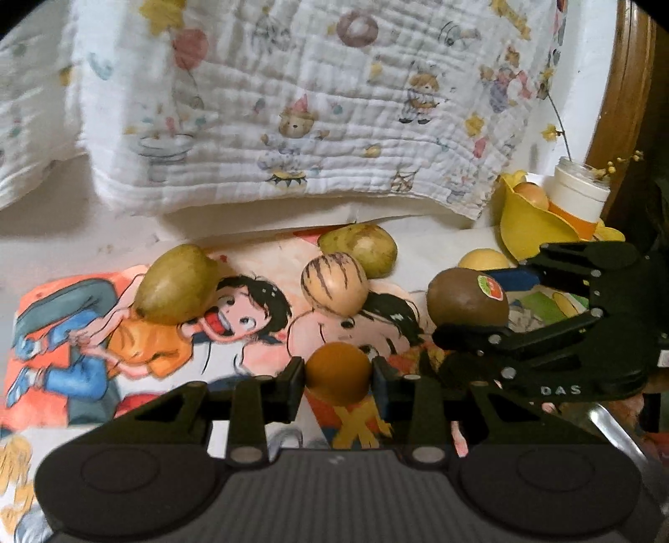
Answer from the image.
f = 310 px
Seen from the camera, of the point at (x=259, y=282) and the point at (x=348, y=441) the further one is the point at (x=259, y=282).
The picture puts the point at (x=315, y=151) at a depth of 9.1in.
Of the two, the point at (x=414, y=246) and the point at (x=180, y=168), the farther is the point at (x=414, y=246).
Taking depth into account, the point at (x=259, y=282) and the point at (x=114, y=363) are 5.7in apart.
